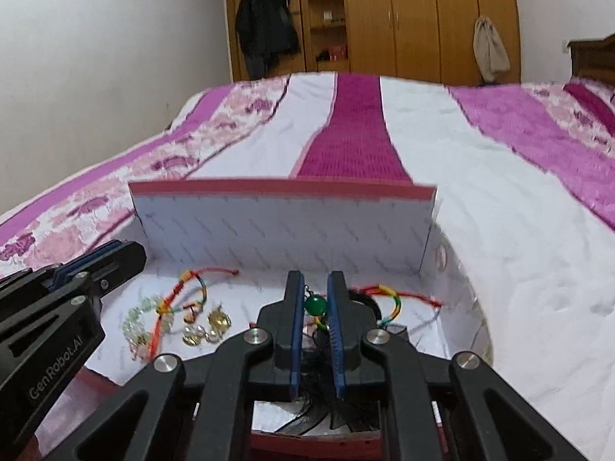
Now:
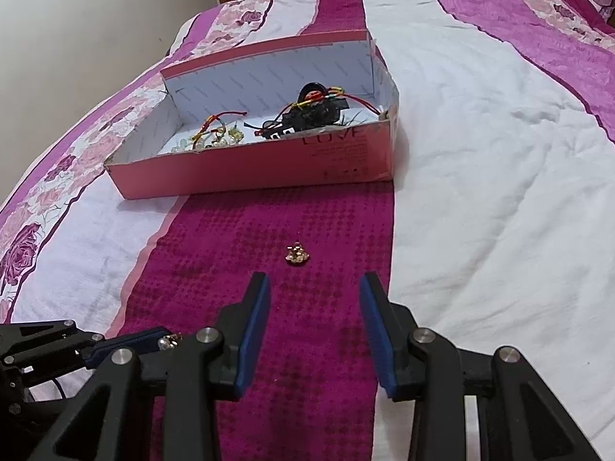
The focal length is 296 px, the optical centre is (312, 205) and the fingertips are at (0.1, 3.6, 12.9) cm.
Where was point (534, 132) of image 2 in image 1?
[611, 332]
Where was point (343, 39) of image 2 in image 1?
[396, 195]
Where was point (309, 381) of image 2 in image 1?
out of view
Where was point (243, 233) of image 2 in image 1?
out of view
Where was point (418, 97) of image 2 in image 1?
[482, 283]
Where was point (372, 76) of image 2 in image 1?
[424, 250]
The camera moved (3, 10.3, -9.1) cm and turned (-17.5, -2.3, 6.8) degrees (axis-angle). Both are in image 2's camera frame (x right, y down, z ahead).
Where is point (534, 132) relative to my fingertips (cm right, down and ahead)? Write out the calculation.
In image 1: (611, 332)
Lens distortion: too large to triangulate
Depth: about 22.2 cm
Right of the camera: about 21.7 cm
Down from the camera: about -7.1 cm
From the fingertips = (right, down, depth) - fingertips = (21.7, -7.1, 22.2) - (0.1, 3.6, 12.9) = (21.6, -10.7, 9.3) cm
Between the fingers? no
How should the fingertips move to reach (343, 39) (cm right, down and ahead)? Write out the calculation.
In image 1: (396, 195)
Lens distortion: large, but it mostly cancels out here
Corrected for the turn = (396, 195) rotated by (17.5, 2.3, -6.8) degrees = (407, 88)
Shift in x = 407 - 343 = 64 px
Pixels from centre = 407 - 312 = 95 px
Depth = (focal length * move right - pixels from centre * move ahead) / shift = (296 * 3 - 95 * (-9.1)) / 64 = (888 - (-864.5)) / 64 = 1752.5 / 64 = 27.4 cm
Right of the camera: about 3.2 cm
Down from the camera: about -17.5 cm
From the fingertips = (right, down, depth) - fingertips = (3.2, -17.5, 27.4) - (0.1, 3.6, 12.9) = (3.1, -21.1, 14.5) cm
Between the fingers? no
